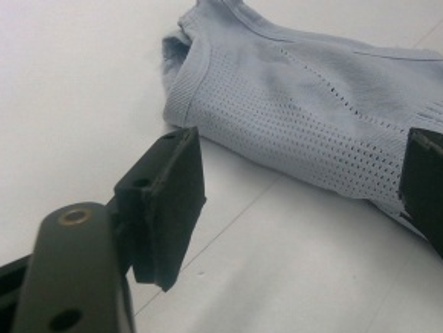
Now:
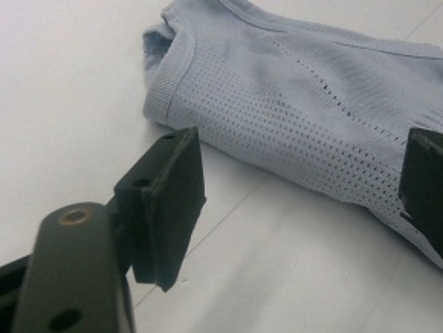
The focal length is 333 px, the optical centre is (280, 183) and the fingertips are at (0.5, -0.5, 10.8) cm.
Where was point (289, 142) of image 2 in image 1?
[301, 141]
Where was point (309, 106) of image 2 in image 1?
[318, 107]
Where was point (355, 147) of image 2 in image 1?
[363, 142]
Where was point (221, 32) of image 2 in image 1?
[233, 41]
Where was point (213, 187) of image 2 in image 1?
[226, 186]
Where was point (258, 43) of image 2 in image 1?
[267, 52]
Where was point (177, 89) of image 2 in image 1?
[196, 93]
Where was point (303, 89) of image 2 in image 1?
[311, 92]
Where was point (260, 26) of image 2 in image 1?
[268, 37]
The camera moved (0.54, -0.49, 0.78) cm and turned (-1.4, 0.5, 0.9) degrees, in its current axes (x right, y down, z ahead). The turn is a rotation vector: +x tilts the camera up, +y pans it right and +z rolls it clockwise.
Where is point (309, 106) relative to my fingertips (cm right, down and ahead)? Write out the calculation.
In image 1: (318, 107)
Lens distortion: small
Corrected for the turn = (318, 107) rotated by (1.4, -0.5, -0.9) degrees = (314, 98)
Shift in y = 98 − 106 = -8 px, too small to triangulate
Depth ≈ 18.9 cm
Right of the camera = (x − centre x) × depth ÷ focal length = (309 − 280) × 18.9 ÷ 333 = 1.6 cm
Down from the camera = (y − centre y) × depth ÷ focal length = (106 − 183) × 18.9 ÷ 333 = -4.4 cm
From the fingertips = (right, down, depth) − fingertips = (1.6, -4.4, 18.9) − (0.5, -0.5, 10.8) = (1.1, -3.9, 8.1) cm
Is that point where the fingertips would close? no
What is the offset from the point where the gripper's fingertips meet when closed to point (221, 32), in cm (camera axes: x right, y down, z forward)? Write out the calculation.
In image 1: (233, 41)
Lens distortion: small
Corrected for the turn = (233, 41) rotated by (1.4, -0.5, -0.9) degrees = (227, 32)
Shift in x = 227 − 221 = 6 px, too small to triangulate
Depth ≈ 22.4 cm
Right of the camera = (x − centre x) × depth ÷ focal length = (221 − 280) × 22.4 ÷ 333 = -4.0 cm
Down from the camera = (y − centre y) × depth ÷ focal length = (32 − 183) × 22.4 ÷ 333 = -10.2 cm
From the fingertips = (right, down, depth) − fingertips = (-4.0, -10.2, 22.4) − (0.5, -0.5, 10.8) = (-4.5, -9.7, 11.6) cm
Is that point where the fingertips would close? no
